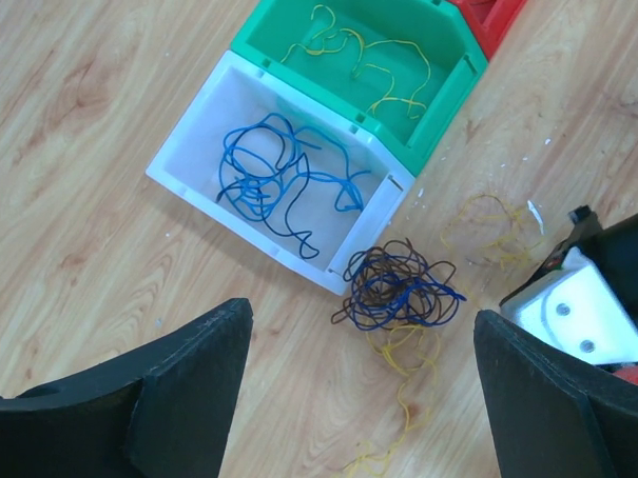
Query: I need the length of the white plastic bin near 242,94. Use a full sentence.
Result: The longest visible dimension of the white plastic bin near 242,94 is 7.3 inches.
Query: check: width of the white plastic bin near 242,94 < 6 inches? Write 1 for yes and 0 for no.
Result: 1
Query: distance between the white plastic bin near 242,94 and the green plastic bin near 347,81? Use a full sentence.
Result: The green plastic bin near 347,81 lies at a distance from the white plastic bin near 242,94 of about 4.0 inches.
